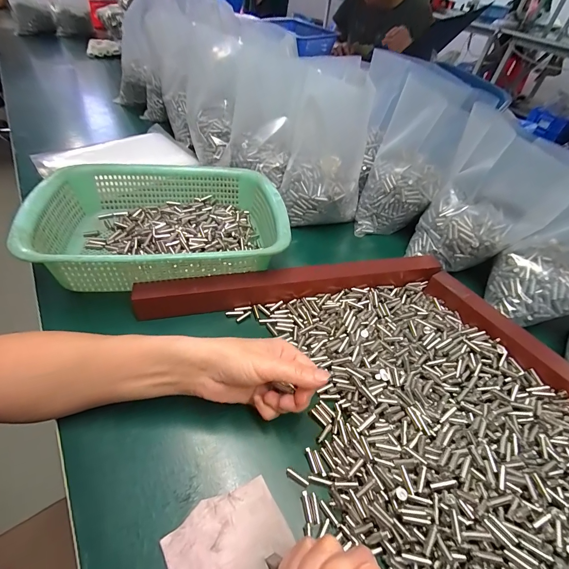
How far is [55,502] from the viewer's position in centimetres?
40.5

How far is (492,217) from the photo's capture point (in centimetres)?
42.9

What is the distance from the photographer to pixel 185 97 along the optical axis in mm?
647

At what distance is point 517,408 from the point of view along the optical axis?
1.035 ft

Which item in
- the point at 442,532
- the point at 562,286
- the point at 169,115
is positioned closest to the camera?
the point at 442,532

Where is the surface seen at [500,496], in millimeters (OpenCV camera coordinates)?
(170, 167, 245)

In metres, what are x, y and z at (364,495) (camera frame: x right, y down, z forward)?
(0.065, 0.171, 0.251)

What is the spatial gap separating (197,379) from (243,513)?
4.30 inches

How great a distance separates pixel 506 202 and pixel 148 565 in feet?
1.742

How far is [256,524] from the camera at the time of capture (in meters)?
0.240

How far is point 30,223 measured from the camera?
340mm

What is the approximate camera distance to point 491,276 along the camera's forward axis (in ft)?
1.398

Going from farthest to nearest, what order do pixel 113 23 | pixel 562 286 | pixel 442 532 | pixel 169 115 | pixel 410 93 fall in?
1. pixel 113 23
2. pixel 169 115
3. pixel 410 93
4. pixel 562 286
5. pixel 442 532

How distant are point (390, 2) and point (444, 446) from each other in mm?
1465

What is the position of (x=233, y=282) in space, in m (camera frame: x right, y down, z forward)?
(-0.061, -0.003, 0.369)

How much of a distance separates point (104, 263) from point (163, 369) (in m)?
0.140

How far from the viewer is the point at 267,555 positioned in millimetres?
227

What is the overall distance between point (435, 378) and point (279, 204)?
0.289 metres

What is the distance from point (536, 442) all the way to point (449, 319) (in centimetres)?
14.4

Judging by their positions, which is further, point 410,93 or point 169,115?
point 169,115

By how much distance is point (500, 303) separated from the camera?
0.403 m

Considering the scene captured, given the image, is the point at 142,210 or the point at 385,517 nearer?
the point at 385,517

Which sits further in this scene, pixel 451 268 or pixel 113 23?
pixel 113 23
